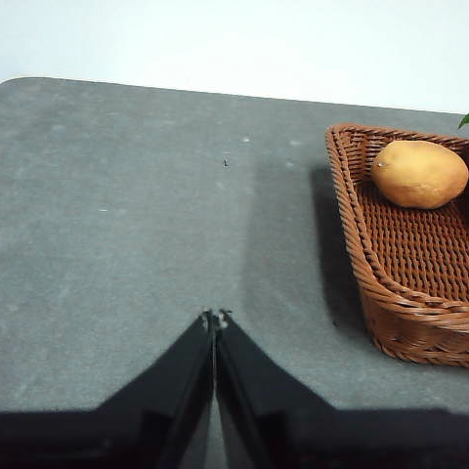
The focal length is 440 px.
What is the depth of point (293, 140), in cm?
57.7
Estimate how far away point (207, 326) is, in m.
0.117
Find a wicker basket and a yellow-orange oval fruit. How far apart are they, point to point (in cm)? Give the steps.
Wicker basket: pixel (440, 300), depth ~ 22.7 cm
Yellow-orange oval fruit: pixel (416, 173), depth ~ 38.2 cm
Offset in the image plane ~ 10.4 cm
Depth offset = 38.2 - 22.7 = 15.5 cm
Total distance = sqrt(offset in the image plane**2 + depth offset**2) = sqrt(10.4**2 + 15.5**2) = 18.7 cm
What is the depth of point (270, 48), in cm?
68.8
